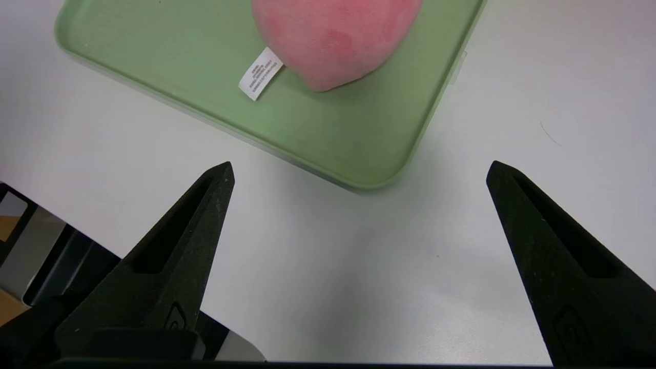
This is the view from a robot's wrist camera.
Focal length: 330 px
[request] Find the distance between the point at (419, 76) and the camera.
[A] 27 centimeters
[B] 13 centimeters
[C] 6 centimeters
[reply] [A]
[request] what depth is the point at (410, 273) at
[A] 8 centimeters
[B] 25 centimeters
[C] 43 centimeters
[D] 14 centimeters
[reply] [B]
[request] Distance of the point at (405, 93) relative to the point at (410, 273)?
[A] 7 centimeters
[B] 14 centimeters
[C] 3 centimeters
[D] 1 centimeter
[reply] [B]
